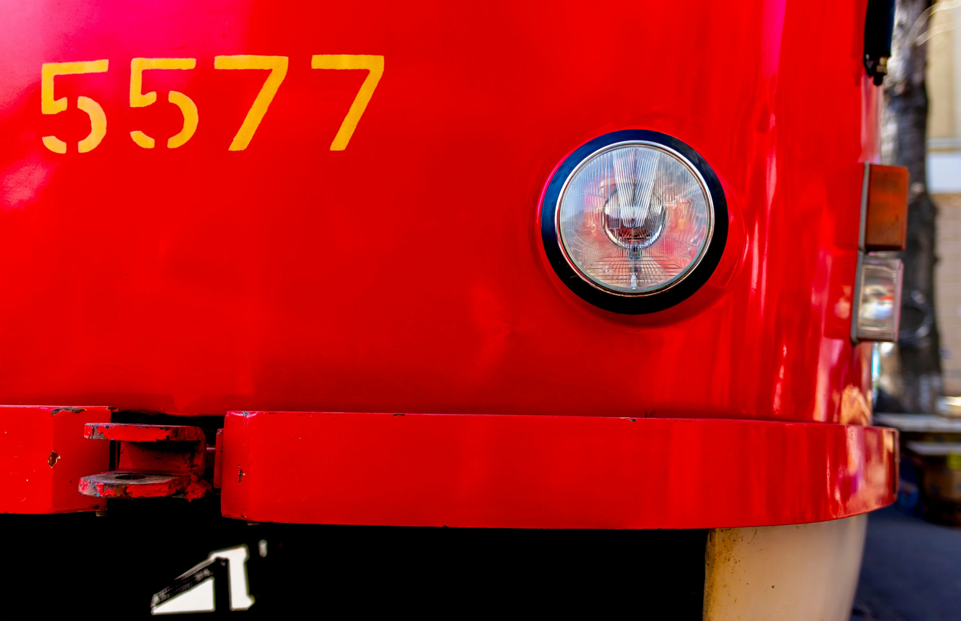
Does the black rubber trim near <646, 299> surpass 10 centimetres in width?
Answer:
yep
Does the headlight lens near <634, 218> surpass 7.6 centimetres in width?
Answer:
yep
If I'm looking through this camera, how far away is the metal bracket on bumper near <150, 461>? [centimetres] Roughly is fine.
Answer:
118 centimetres
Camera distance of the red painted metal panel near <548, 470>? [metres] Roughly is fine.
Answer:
1.12 metres
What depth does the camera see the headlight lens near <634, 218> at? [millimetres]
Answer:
1180 millimetres
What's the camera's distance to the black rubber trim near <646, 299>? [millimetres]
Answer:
1187 millimetres
